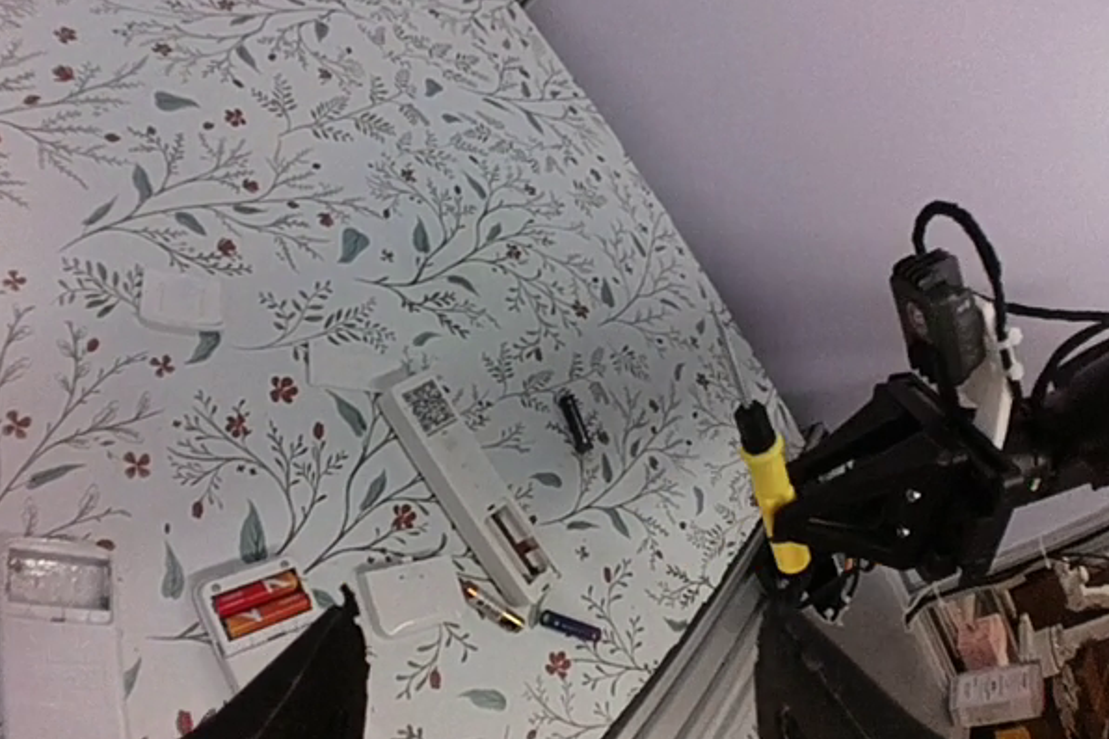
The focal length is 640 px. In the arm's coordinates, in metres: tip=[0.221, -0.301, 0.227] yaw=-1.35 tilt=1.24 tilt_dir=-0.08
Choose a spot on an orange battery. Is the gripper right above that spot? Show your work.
Orange battery: at (244, 624)
Spot straight below the gripper: (233, 676)
Offset right in the image ≈ -0.001 m
Offset up in the image ≈ 0.024 m
Image right, in the arm's axes = (cos(yaw), sin(yaw)) = (cos(-1.35), sin(-1.35)) = (0.219, -0.976)
Image up, in the arm's axes = (-sin(yaw), cos(yaw)) = (0.976, 0.219)
Move = offset right · image right + offset up · image up = -0.001 · (0.219, -0.976) + 0.024 · (0.976, 0.219) = (0.023, 0.006) m
Goal = tip + move = (0.221, -0.301) + (0.023, 0.006) = (0.244, -0.295) m
Distance to move = √(0.023² + 0.006²) = 0.024 m
Lined up (within 0.02 m)? 0.024 ≥ 0.02, so no
